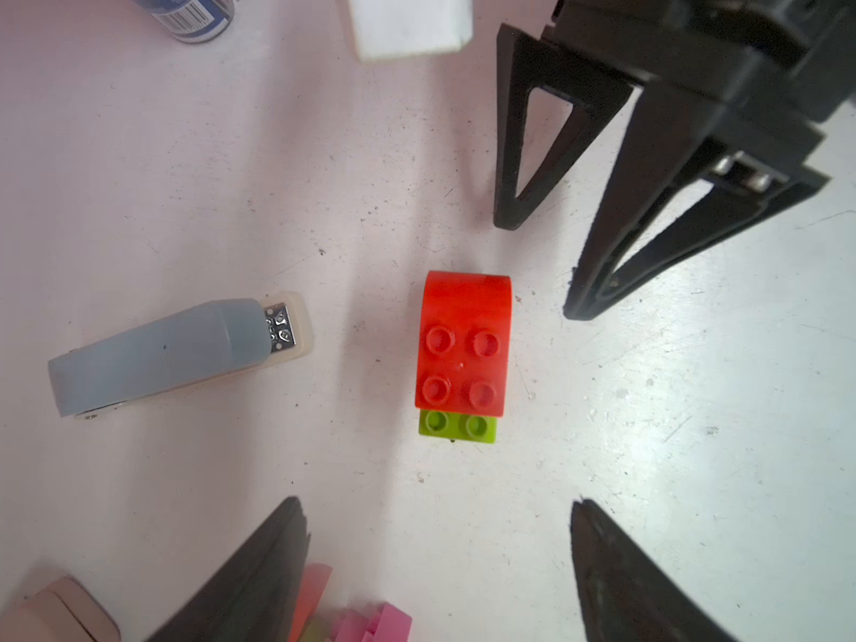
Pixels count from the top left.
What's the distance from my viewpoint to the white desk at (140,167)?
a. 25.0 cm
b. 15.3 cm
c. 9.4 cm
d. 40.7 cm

a

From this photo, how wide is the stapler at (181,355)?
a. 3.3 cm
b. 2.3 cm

a

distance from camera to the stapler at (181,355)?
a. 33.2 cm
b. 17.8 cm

b

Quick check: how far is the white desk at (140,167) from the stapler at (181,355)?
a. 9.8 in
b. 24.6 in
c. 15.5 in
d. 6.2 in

d

